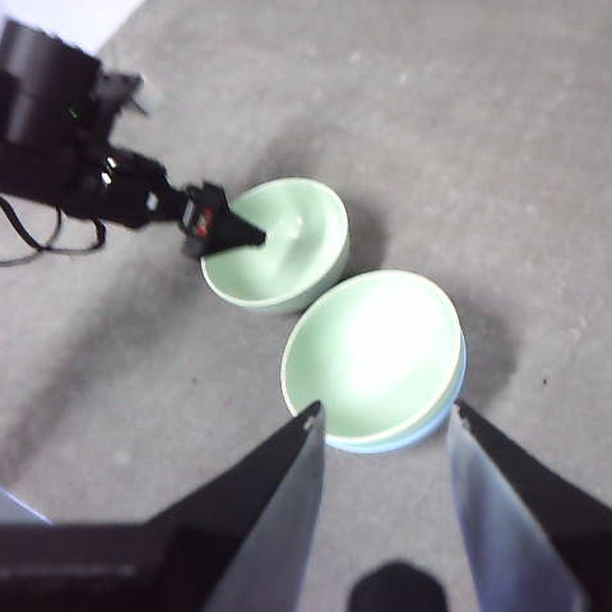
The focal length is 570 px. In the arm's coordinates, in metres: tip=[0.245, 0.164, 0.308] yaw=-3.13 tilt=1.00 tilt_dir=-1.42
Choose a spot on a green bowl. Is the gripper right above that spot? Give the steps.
Green bowl: at (281, 274)
Spot straight below the gripper: (480, 604)
Error right in the picture: about -0.158 m
Error up in the picture: about 0.274 m
Picture right, in the arm's axes = (cos(yaw), sin(yaw)) = (cos(-3.13), sin(-3.13)) = (-1.000, -0.012)
Picture up, in the arm's axes = (-sin(yaw), cos(yaw)) = (0.012, -1.000)
Move = error right * picture right + error up * picture up = -0.158 * (-1.000, -0.012) + 0.274 * (0.012, -1.000) = (0.161, -0.272) m
Target = tip + move = (0.245, 0.164) + (0.161, -0.272) = (0.406, -0.108) m
Distance to move = sqrt(0.161^2 + (-0.272)^2) = 0.316 m
Lined up (within 0.02 m)? 0.316 >= 0.02, so no
